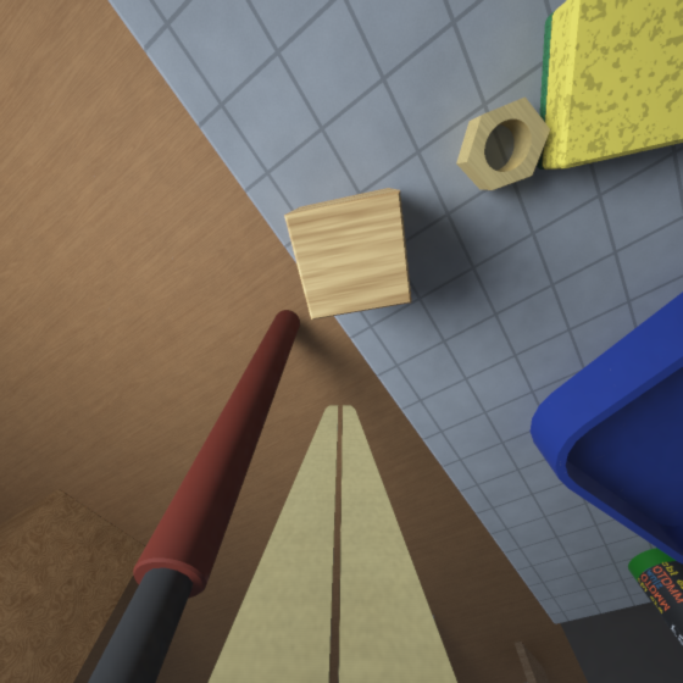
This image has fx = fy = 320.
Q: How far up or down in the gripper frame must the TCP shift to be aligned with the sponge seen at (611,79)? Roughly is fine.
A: Up 90 mm.
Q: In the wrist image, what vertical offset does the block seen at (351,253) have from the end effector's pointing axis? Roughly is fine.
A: Up 12 mm.
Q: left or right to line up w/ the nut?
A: Right.
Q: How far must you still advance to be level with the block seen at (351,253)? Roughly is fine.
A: 110 mm.
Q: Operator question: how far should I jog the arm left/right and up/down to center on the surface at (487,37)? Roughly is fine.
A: Right 76 mm, up 114 mm.
